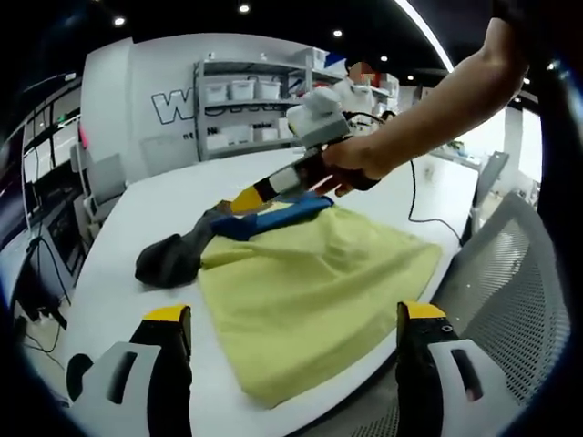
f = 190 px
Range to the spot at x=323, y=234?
Somewhere near 0.341 meters.
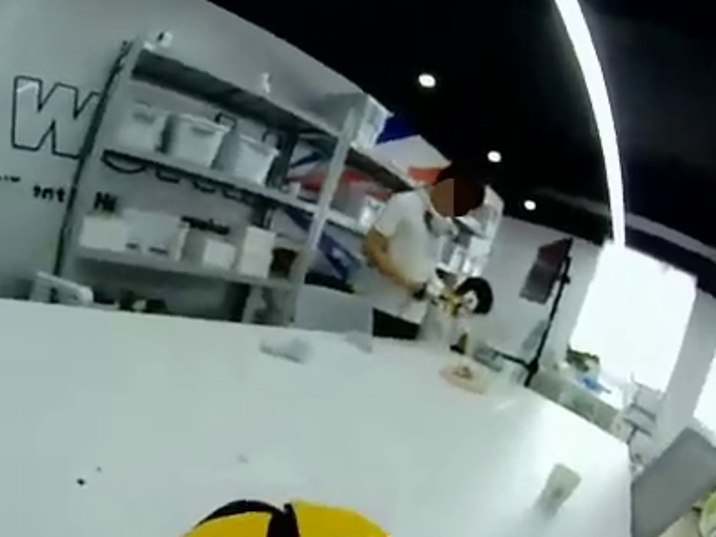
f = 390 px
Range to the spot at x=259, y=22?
Somewhere near 2.519 meters.
